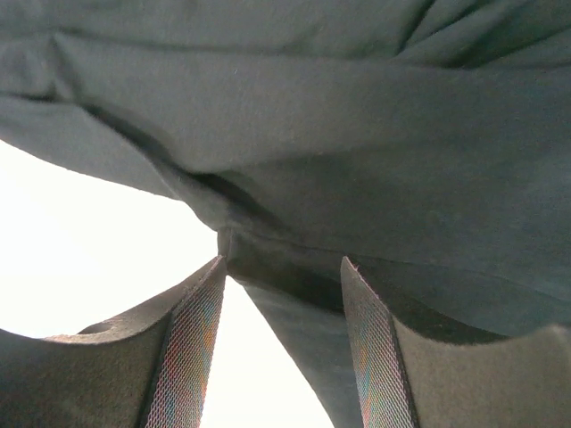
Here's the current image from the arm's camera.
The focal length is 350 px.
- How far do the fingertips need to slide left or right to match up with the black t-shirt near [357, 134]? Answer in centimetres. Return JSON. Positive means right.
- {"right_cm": 3}
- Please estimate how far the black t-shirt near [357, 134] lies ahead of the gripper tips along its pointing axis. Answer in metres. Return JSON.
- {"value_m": 0.03}
